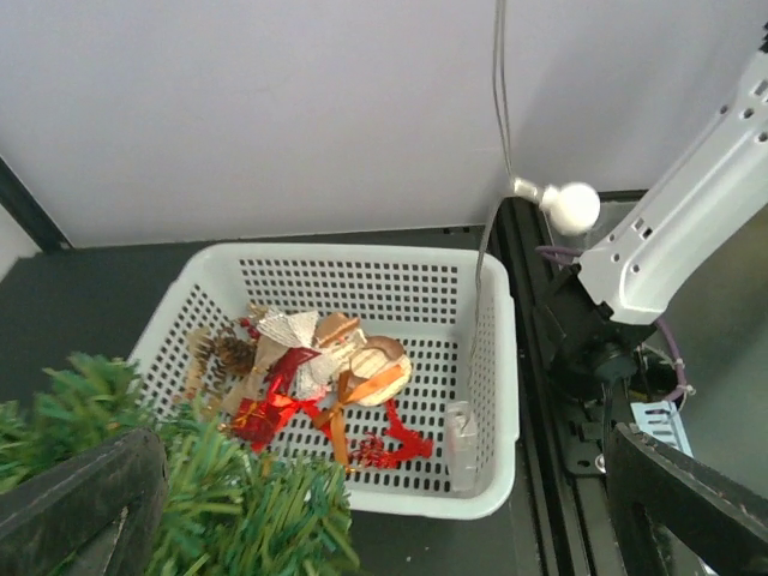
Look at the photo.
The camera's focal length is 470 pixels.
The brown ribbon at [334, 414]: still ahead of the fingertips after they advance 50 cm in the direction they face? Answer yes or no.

No.

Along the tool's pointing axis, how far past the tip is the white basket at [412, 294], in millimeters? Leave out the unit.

405

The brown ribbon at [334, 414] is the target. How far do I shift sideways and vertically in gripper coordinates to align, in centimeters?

left by 5.8; down by 25.3

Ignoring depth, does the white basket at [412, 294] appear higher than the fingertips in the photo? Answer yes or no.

Yes.

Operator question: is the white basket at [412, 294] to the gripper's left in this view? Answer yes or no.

No.

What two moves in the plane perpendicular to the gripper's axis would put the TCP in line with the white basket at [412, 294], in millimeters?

right by 23; down by 161

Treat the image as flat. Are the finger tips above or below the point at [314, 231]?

Below.

